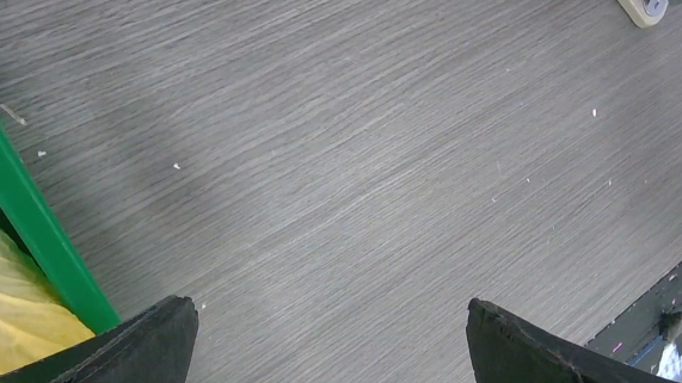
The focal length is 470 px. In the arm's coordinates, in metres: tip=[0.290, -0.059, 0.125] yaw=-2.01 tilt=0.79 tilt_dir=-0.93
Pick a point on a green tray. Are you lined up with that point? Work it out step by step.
Green tray: at (17, 203)
Spot straight below the gripper: (238, 247)
Offset right in the image ~ -0.087 m
Offset up in the image ~ 0.032 m
Image right, in the arm's axes = (cos(yaw), sin(yaw)) = (cos(-2.01), sin(-2.01)) = (-0.425, -0.905)
Image up, in the arm's axes = (-sin(yaw), cos(yaw)) = (0.905, -0.425)
Move = offset right * image right + offset up * image up = -0.087 * (-0.425, -0.905) + 0.032 * (0.905, -0.425) = (0.066, 0.065) m
Target = tip + move = (0.290, -0.059) + (0.066, 0.065) = (0.356, 0.006) m
Distance to move = sqrt(0.066**2 + 0.065**2) = 0.093 m
Lined up (within 0.02 m)? 0.093 >= 0.02, so no
